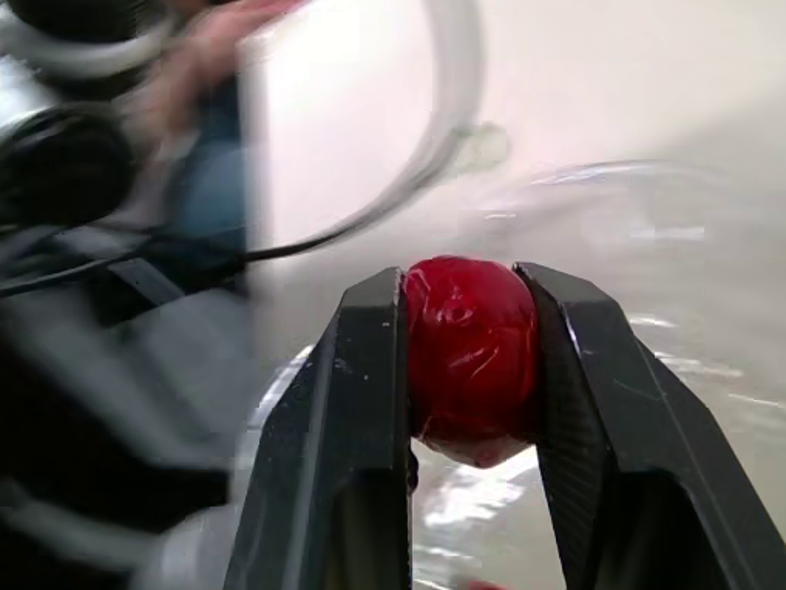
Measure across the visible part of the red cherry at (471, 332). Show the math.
Real size ≈ 2.9 cm
Opposite edges: (467, 260), (479, 466)
Apparent size = √((479 − 467)² + (466 − 260)²) = 206 px
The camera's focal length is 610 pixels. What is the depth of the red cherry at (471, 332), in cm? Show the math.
Distance = focal length × real size ÷ apparent size = 610 × 2.9 ÷ 206 = 8.6 cm
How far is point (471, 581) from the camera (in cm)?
19.8
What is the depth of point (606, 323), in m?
0.074
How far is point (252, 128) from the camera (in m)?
0.512
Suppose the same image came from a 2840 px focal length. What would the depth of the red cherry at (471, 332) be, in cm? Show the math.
Distance = focal length × real size ÷ apparent size = 2840 × 2.9 ÷ 206 = 40.0 cm
